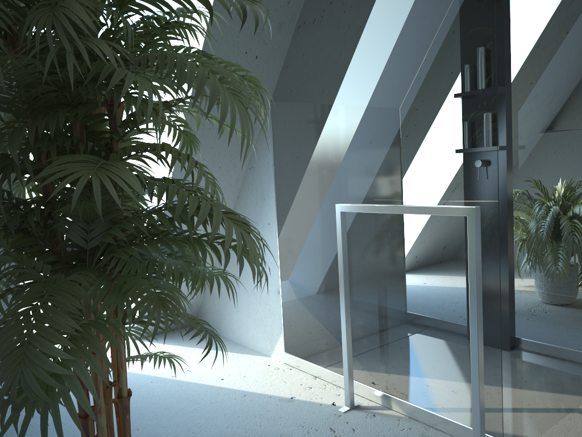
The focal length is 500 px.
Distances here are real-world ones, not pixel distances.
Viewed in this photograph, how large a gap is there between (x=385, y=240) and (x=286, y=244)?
0.67 metres

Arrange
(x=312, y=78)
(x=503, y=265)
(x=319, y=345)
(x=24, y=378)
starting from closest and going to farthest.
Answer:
(x=24, y=378)
(x=312, y=78)
(x=319, y=345)
(x=503, y=265)

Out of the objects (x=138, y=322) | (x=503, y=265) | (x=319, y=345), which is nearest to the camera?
(x=138, y=322)

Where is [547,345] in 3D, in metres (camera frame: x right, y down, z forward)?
(1.30, 0.65, 2.57)

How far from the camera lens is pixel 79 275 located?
3.21ft

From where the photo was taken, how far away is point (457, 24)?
1684 millimetres

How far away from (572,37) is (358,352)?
5.74ft

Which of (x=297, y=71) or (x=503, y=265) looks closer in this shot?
(x=297, y=71)

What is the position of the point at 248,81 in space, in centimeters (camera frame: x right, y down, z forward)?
(-12, -37, 136)

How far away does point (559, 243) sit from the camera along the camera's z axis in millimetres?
2475

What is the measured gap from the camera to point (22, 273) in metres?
1.11

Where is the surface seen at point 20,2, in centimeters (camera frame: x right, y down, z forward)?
(-65, -52, 121)

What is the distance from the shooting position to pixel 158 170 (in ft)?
8.64

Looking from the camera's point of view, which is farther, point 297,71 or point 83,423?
point 297,71

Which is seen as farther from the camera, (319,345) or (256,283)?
(256,283)

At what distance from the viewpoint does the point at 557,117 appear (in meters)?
2.42

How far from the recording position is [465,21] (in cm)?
166

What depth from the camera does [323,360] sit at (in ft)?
7.92

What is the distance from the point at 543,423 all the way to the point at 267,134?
5.77 feet

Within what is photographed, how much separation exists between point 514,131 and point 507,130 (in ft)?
0.15

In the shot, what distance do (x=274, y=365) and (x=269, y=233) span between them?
69 centimetres

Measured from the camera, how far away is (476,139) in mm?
1673

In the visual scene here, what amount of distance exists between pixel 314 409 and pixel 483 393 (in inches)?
30.2
